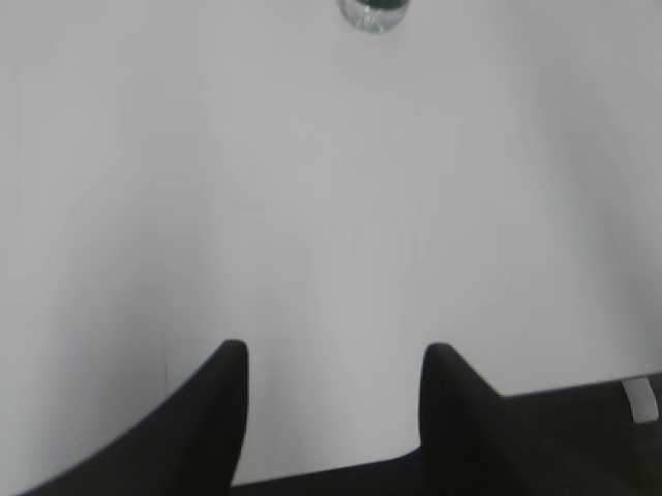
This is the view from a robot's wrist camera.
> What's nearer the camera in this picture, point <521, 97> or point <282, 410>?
point <282, 410>
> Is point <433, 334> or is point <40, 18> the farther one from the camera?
point <40, 18>
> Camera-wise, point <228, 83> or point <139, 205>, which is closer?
point <139, 205>
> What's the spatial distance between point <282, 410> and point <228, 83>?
249 millimeters
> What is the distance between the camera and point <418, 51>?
439 millimeters
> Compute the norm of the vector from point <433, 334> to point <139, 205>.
212 millimeters
